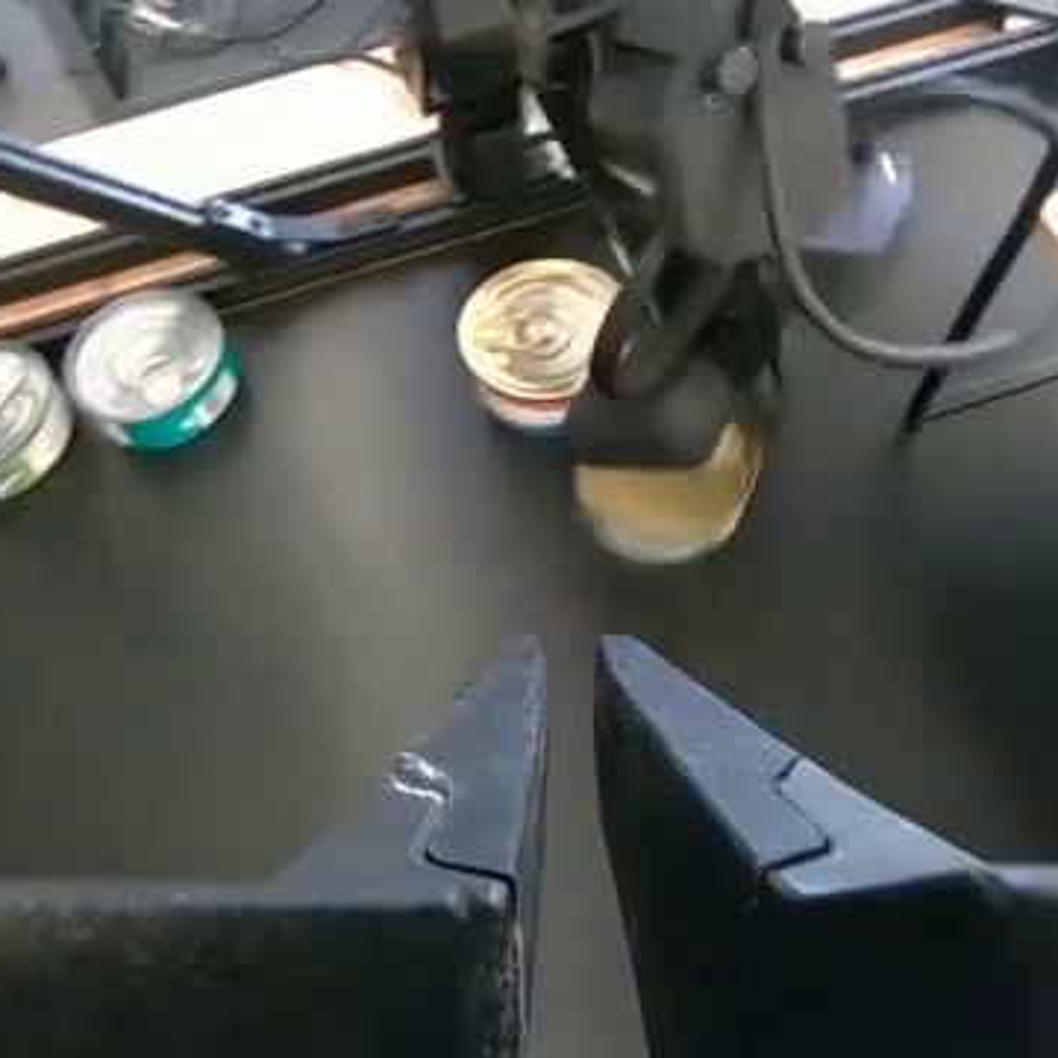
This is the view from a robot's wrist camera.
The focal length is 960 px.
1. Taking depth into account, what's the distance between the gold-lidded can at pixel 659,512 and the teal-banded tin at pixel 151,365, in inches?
11.0
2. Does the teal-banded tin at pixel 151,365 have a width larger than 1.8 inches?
yes
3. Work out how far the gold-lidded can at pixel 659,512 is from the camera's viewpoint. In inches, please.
18.2
